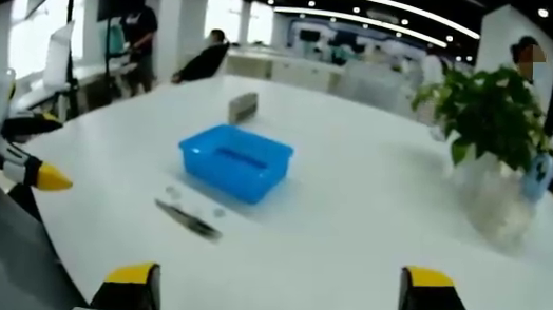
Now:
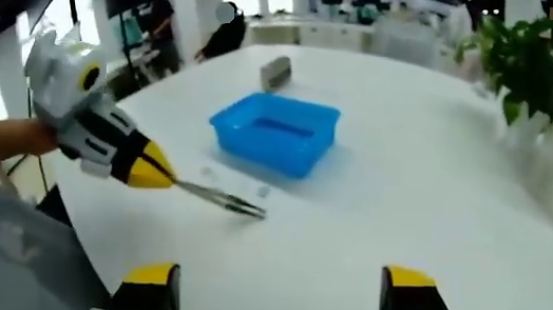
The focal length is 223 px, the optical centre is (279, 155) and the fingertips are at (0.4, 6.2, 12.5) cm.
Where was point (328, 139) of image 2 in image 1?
[281, 172]
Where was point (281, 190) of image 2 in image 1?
[235, 213]
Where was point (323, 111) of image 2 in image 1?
[279, 147]
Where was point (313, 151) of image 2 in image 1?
[267, 181]
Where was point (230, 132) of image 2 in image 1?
[194, 157]
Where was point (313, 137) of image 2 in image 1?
[268, 169]
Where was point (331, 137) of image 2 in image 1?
[284, 171]
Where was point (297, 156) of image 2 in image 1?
[251, 185]
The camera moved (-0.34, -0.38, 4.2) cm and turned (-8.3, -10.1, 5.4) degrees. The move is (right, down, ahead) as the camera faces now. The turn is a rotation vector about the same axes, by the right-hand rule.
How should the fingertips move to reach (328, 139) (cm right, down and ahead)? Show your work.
Match in image 1: (281, 172)
Lens distortion: small
Without the rotation = (281, 172) rotated by (8.3, 10.1, -5.4) degrees = (321, 137)
Shift in x = 321 - 328 = -7 px, too small to triangulate
Depth by eye ~ 32.3 cm
Right of the camera ~ 7.3 cm
Down from the camera ~ -2.4 cm
Offset = (right, down, depth) - fingertips = (7.3, -2.4, 32.3) - (0.4, 6.2, 12.5) = (6.9, -8.6, 19.8) cm
Between the fingers? no
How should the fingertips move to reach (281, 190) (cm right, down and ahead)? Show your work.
Match in image 1: (235, 213)
Lens distortion: small
Without the rotation = (235, 213) rotated by (8.3, 10.1, -5.4) degrees = (279, 181)
Shift in y = 181 - 190 = -9 px, too small to triangulate
Depth by eye ~ 28.1 cm
Right of the camera = (x - centre x) * depth / focal length = (281 - 279) * 28.1 / 223 = 0.3 cm
Down from the camera = (y - centre y) * depth / focal length = (190 - 155) * 28.1 / 223 = 4.4 cm
Offset = (right, down, depth) - fingertips = (0.3, 4.4, 28.1) - (0.4, 6.2, 12.5) = (-0.1, -1.8, 15.6) cm
Between the fingers? no
